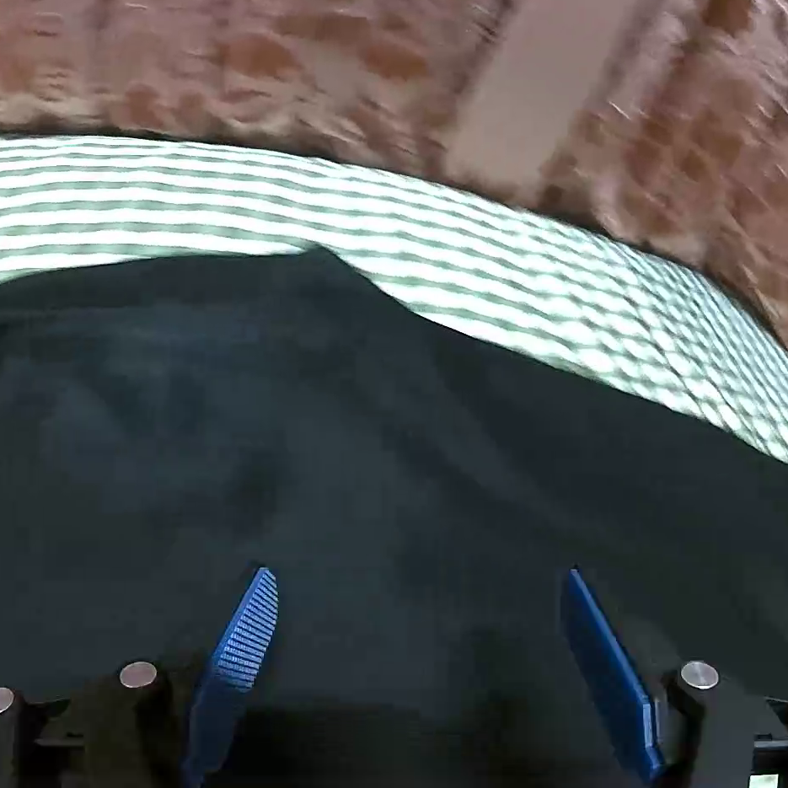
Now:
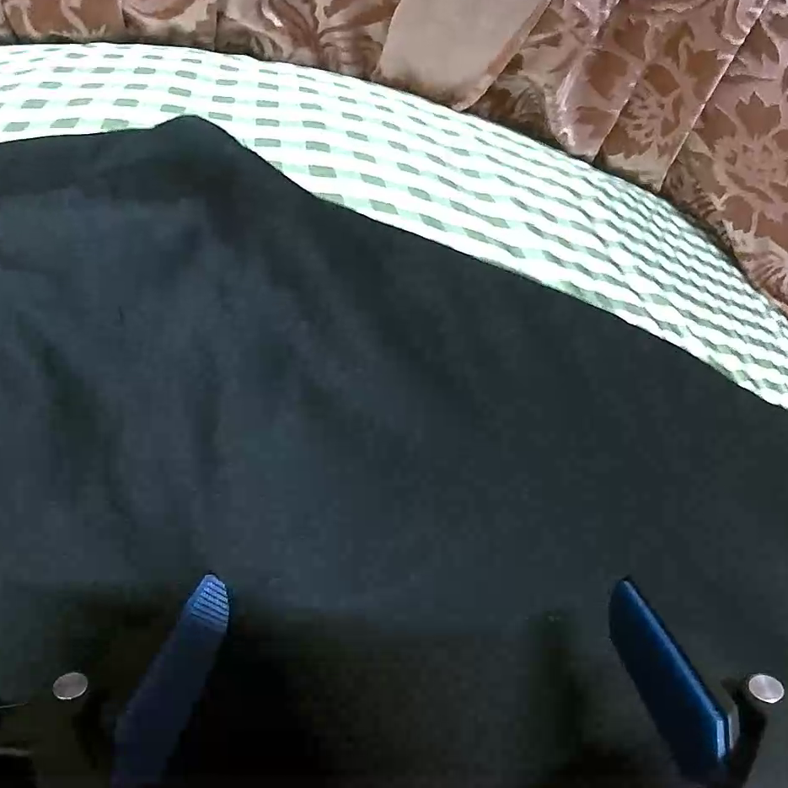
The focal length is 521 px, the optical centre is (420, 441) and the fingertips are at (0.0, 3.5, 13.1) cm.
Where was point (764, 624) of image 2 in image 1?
[784, 652]
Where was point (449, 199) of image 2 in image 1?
[517, 301]
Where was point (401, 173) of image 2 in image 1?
[477, 279]
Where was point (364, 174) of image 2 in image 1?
[447, 283]
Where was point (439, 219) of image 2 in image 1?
[510, 321]
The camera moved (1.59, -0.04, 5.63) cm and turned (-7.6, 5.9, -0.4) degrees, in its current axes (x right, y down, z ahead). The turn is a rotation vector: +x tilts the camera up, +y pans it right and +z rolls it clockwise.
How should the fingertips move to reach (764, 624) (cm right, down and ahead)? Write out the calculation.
In image 1: (784, 652)
Lens distortion: too large to triangulate
Estimated depth ~ 18.6 cm
Right of the camera ~ 15.5 cm
Down from the camera ~ 8.2 cm
Offset = (right, down, depth) - fingertips = (15.5, 8.2, 18.6) - (0.0, 3.5, 13.1) = (15.5, 4.7, 5.5) cm
Between the fingers? no
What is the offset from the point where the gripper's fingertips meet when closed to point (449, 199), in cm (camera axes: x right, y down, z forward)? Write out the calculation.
In image 1: (517, 301)
Lens distortion: too large to triangulate
Estimated depth ~ 29.1 cm
Right of the camera ~ 1.7 cm
Down from the camera ~ -14.7 cm
Offset = (right, down, depth) - fingertips = (1.7, -14.7, 29.1) - (0.0, 3.5, 13.1) = (1.7, -18.2, 16.0) cm
Between the fingers? no
